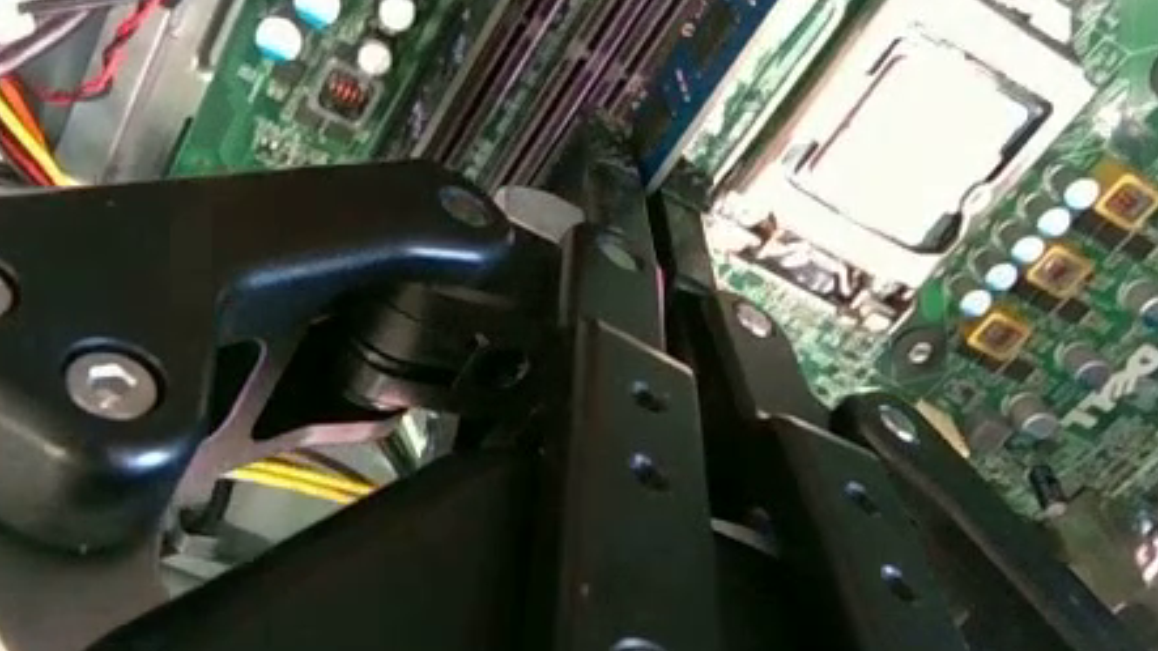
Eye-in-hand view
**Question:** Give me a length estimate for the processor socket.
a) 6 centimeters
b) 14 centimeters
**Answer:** a

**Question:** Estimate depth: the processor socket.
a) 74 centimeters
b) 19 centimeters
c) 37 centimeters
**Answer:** b

